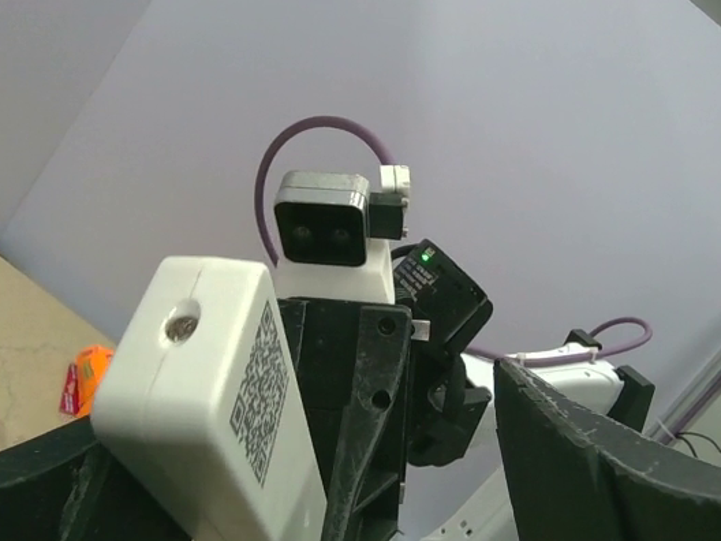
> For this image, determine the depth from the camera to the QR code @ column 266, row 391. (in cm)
That's 10.3 cm.
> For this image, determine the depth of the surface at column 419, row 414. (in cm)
That's 34.6 cm.
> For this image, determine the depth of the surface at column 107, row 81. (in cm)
That's 84.8 cm.
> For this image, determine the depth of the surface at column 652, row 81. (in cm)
That's 75.3 cm.
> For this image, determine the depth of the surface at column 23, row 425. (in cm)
That's 58.9 cm.
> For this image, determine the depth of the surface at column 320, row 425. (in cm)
That's 23.4 cm.
